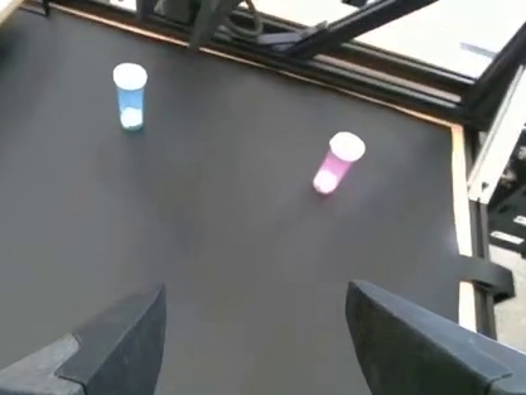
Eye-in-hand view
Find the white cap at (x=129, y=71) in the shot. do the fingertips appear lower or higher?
lower

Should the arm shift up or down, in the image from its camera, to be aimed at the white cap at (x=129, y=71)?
up

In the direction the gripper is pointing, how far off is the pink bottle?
roughly 0.267 m

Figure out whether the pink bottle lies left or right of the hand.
right

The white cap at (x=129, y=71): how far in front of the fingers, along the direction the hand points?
roughly 0.293 m

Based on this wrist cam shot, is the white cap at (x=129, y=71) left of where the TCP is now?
yes

